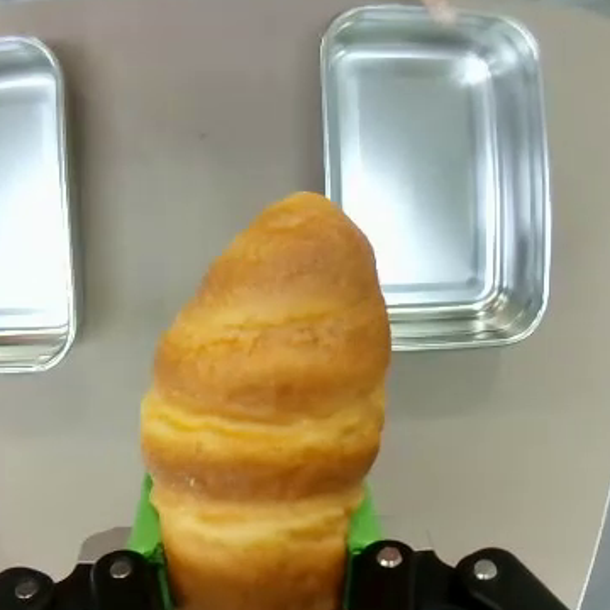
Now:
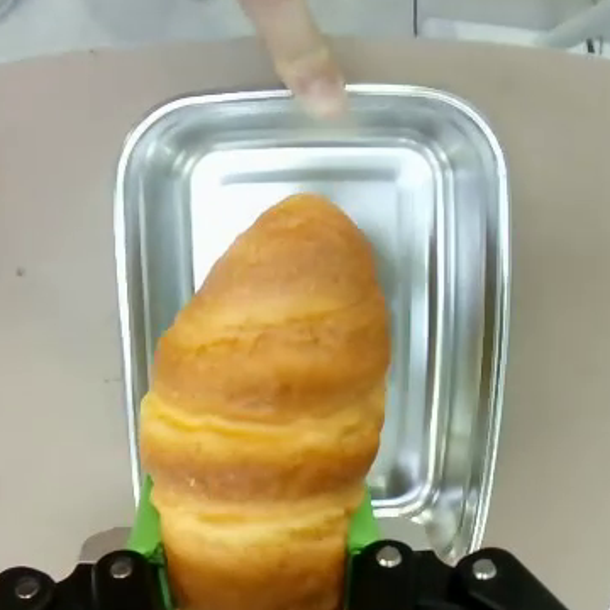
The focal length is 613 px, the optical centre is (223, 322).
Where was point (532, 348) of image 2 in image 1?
[557, 189]
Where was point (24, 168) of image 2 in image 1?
[209, 56]
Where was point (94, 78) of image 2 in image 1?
out of view
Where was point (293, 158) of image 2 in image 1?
[404, 57]
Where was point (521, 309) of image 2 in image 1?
hidden
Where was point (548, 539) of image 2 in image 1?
[581, 336]
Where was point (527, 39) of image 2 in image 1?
hidden
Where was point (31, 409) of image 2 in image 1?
[206, 240]
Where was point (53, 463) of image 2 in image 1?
hidden
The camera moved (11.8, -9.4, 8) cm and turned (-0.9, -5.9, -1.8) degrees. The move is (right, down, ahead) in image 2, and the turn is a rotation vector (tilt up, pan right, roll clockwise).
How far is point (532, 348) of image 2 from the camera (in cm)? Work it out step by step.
Match in image 1: (557, 189)
Lens distortion: too large to triangulate
Depth by eye ≈ 24.0 cm
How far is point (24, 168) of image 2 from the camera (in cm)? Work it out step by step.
Match in image 1: (209, 56)
Lens distortion: too large to triangulate
Depth by eye ≈ 25.2 cm
